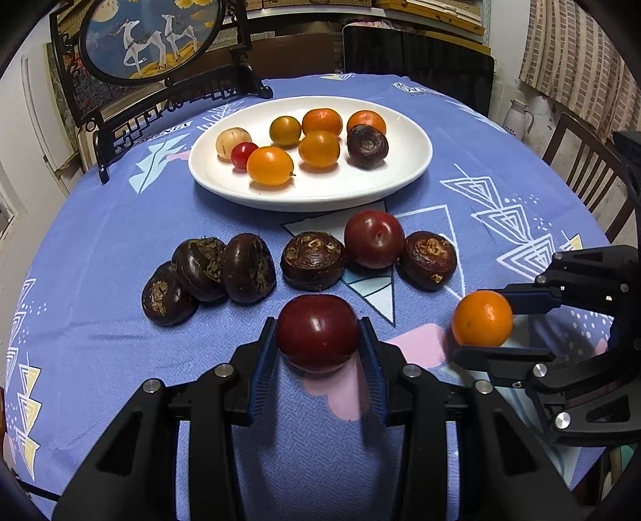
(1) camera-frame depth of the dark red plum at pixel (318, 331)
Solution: 98 millimeters.
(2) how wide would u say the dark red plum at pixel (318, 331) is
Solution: 37 millimeters.
